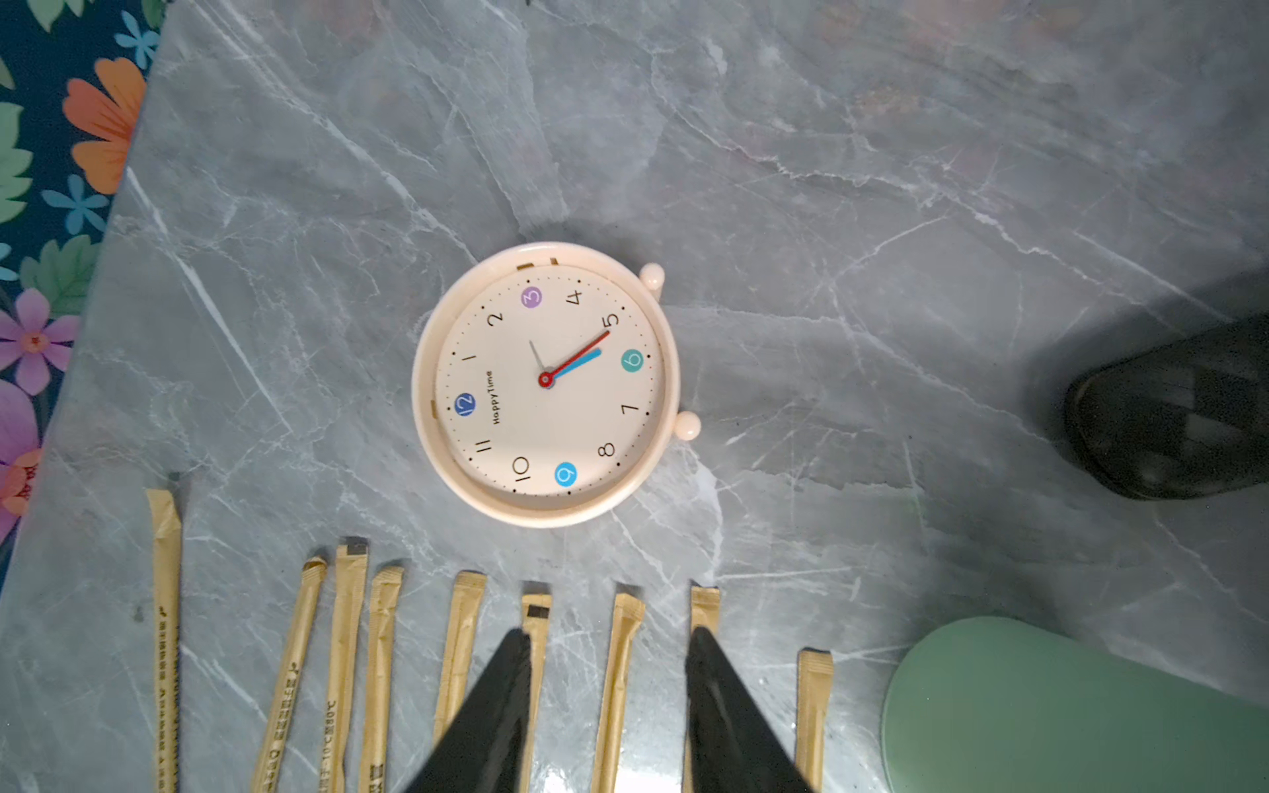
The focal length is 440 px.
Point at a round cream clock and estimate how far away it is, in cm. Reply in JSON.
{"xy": [544, 392], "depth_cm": 20.8}
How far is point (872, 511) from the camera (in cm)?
21.5
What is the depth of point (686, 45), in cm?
26.8
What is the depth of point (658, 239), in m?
0.248
